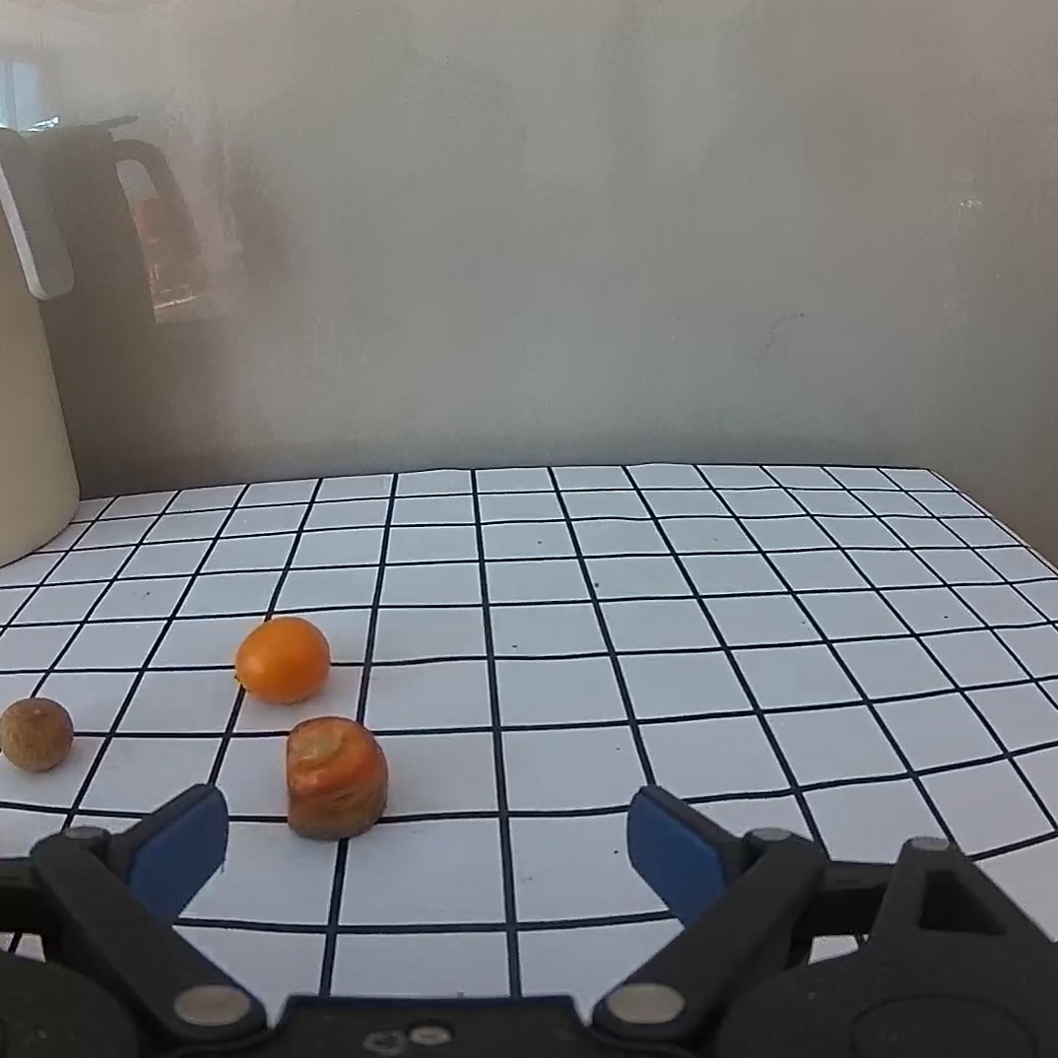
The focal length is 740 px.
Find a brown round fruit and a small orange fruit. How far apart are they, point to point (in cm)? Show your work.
Brown round fruit: at (35, 728), depth ≈ 22.7 cm
Small orange fruit: at (282, 661), depth ≈ 25.1 cm
Gap across the image ≈ 8.8 cm
Depth gap = 25.1 − 22.7 = 2.4 cm
Total distance = √(gap across the image² + depth gap²) = √(8.8² + 2.4²) = 9.1 cm
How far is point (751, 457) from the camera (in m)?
0.464
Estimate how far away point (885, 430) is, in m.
0.445
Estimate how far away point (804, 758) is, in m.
0.221
